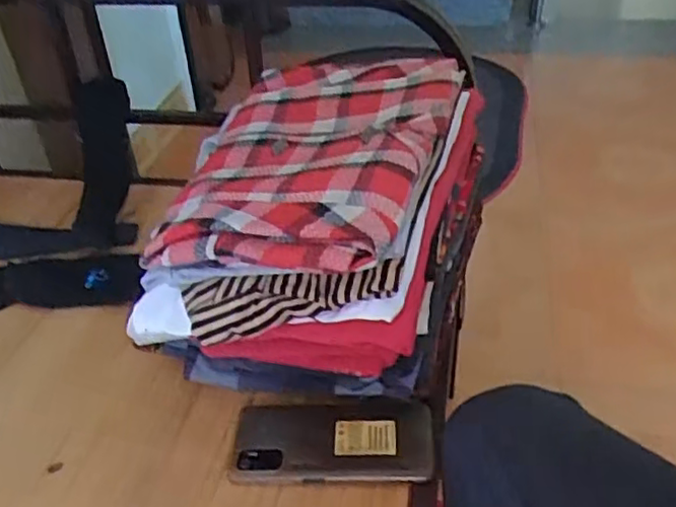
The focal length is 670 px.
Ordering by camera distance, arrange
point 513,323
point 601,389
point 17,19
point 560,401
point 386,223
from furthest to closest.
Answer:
point 513,323 → point 601,389 → point 17,19 → point 560,401 → point 386,223

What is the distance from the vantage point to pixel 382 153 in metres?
0.53

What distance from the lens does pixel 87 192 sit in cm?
84.8

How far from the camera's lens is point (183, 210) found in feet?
1.78

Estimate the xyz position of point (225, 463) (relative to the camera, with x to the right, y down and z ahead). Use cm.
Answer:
(-8.9, 16.7, 53.0)

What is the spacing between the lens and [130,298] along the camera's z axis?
0.71 meters

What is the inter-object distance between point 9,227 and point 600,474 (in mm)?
719

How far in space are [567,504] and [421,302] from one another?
0.17m

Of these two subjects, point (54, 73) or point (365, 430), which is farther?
point (54, 73)

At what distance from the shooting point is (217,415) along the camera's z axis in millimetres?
575

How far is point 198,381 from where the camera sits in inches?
23.83

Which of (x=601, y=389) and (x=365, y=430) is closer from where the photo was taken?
(x=365, y=430)

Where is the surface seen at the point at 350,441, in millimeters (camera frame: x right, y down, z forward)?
(10, 151, 537)

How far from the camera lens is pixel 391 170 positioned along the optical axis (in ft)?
1.67

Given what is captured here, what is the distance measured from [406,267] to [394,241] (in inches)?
1.04

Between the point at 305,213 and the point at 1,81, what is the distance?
0.78 m

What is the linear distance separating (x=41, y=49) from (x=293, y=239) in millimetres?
573

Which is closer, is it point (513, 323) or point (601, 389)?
point (601, 389)

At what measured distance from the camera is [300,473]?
0.52 m

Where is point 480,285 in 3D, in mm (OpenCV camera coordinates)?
(287, 64, 1353)

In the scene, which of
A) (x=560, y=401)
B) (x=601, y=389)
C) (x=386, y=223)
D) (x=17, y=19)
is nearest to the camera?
(x=386, y=223)

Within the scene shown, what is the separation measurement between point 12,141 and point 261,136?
94.5cm

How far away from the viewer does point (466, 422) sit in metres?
0.54
